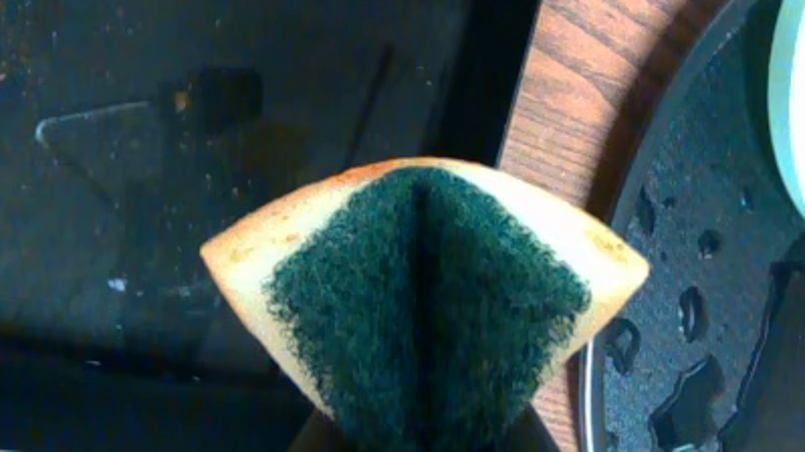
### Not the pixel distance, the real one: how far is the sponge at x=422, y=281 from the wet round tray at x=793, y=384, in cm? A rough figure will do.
About 27cm.

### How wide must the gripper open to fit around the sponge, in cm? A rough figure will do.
About 4cm.

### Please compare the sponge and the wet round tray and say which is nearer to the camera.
The sponge.

